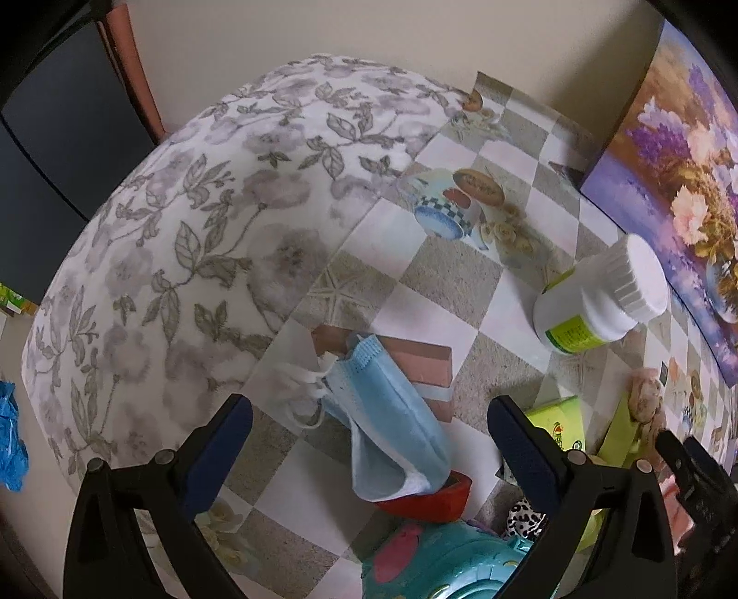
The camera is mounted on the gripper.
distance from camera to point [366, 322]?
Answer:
7.4 inches
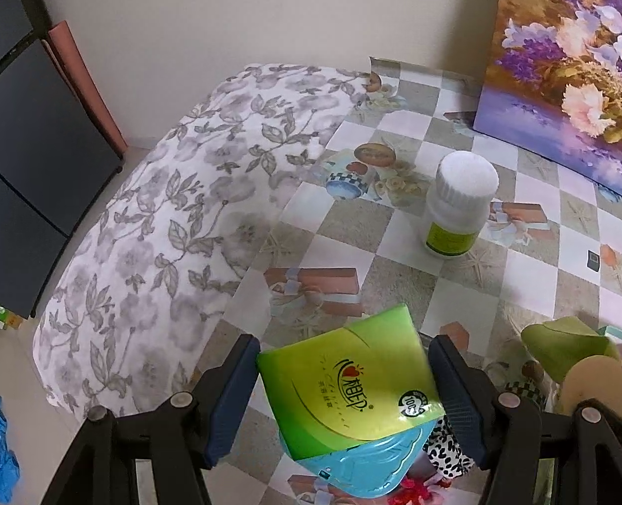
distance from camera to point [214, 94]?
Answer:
20.6 inches
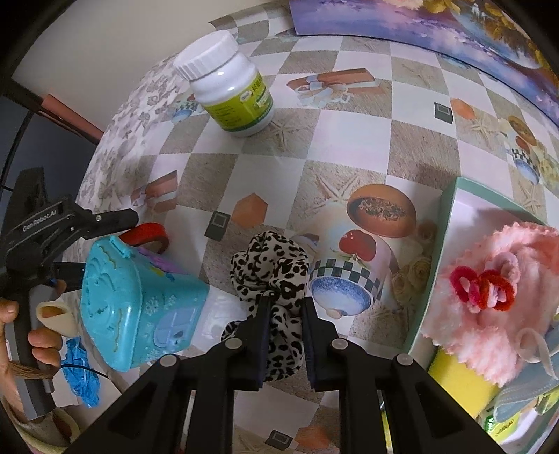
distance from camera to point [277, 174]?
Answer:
6.8 inches
